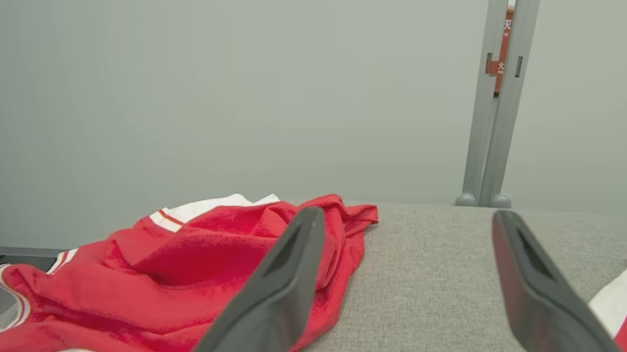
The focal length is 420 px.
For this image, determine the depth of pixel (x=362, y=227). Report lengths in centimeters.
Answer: I'd estimate 39.1 cm.
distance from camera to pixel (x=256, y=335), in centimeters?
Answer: Close to 7.3 cm.
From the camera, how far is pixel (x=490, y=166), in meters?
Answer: The depth is 0.733 m.
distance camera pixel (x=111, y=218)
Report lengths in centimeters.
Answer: Maybe 88.8 cm.
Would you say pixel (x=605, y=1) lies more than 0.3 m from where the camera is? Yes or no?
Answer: Yes.
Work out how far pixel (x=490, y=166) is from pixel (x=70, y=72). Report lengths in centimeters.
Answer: approx 74.3 cm
